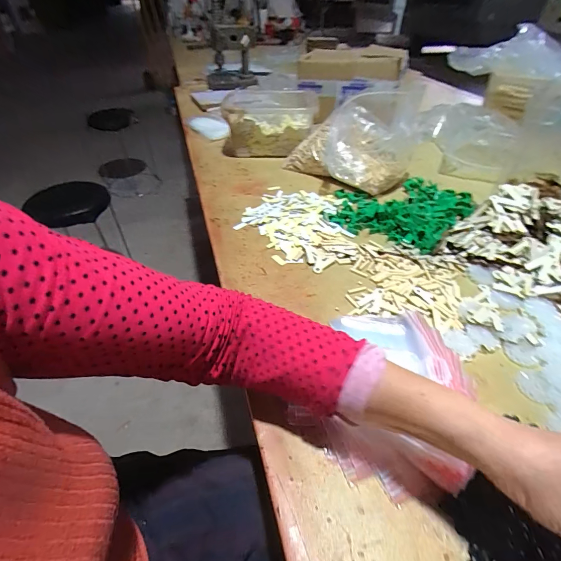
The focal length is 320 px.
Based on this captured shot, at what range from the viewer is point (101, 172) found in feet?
7.13

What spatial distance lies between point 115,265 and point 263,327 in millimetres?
132

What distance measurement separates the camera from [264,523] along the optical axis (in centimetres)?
36.0

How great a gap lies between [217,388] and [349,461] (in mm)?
851

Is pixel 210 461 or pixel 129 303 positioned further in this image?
pixel 210 461

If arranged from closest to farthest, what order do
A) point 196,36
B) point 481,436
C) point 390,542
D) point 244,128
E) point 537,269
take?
1. point 481,436
2. point 390,542
3. point 537,269
4. point 244,128
5. point 196,36

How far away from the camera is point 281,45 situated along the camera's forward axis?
2.00m

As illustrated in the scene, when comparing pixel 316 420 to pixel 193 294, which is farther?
pixel 316 420

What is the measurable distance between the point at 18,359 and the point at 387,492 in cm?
31.3

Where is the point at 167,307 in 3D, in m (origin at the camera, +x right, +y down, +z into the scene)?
(-0.087, 0.021, 0.249)

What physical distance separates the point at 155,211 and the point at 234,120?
4.681 feet

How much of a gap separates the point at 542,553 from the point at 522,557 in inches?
0.60

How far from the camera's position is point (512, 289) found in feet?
1.55

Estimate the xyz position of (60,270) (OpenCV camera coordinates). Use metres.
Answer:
(-0.138, -0.006, 0.202)

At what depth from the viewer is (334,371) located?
0.868 feet

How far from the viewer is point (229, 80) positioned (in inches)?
53.89

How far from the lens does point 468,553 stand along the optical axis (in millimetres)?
261

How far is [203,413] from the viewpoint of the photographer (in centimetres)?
108.2

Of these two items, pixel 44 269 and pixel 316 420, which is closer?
pixel 44 269

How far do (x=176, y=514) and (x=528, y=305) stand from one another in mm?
525

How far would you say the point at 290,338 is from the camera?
28.8 cm

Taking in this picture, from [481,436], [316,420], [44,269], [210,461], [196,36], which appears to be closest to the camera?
[44,269]

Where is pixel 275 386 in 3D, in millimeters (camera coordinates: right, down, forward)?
(-4, 96, 292)
